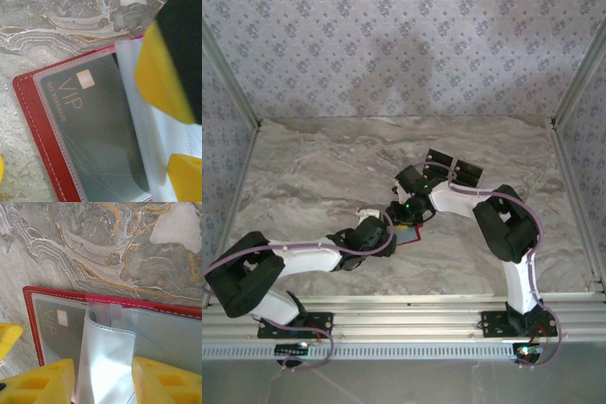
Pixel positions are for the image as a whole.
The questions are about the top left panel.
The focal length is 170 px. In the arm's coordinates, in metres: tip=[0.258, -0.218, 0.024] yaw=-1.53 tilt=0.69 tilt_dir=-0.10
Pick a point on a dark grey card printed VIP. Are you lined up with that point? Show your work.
Dark grey card printed VIP: at (93, 126)
Spot straight below the gripper: (84, 162)
Offset right in the image ~ 0.006 m
Offset up in the image ~ 0.021 m
Image right, in the arm's axes = (cos(yaw), sin(yaw)) = (cos(-1.53), sin(-1.53)) = (0.041, -0.999)
Image up, in the arm's axes = (-sin(yaw), cos(yaw)) = (0.999, 0.041)
Move = offset right * image right + offset up * image up = 0.006 * (0.041, -0.999) + 0.021 * (0.999, 0.041) = (0.021, -0.005) m
Target = tip + move = (0.258, -0.218) + (0.021, -0.005) = (0.279, -0.223) m
Length of the move = sqrt(0.021**2 + (-0.005)**2) = 0.022 m
Lined up (within 0.02 m)? 0.022 >= 0.02, so no
